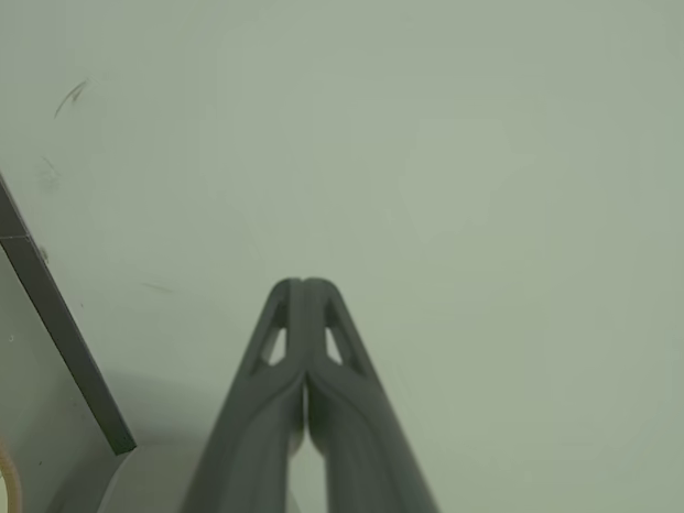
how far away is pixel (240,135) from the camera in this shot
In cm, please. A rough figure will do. 54
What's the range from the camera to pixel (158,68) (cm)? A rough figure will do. 50
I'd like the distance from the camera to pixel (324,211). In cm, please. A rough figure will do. 59
